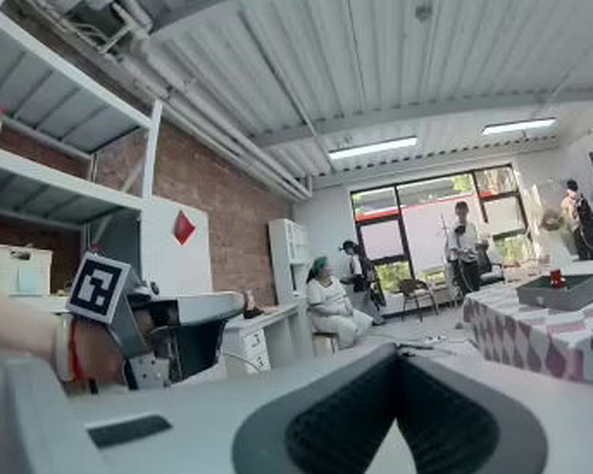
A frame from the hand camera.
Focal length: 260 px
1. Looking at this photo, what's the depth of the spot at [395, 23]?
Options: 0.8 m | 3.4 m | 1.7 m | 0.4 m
1.7 m
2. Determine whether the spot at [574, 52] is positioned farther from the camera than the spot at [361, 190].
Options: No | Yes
No
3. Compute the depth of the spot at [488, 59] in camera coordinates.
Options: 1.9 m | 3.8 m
1.9 m
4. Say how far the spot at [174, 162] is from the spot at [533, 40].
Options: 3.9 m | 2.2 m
3.9 m
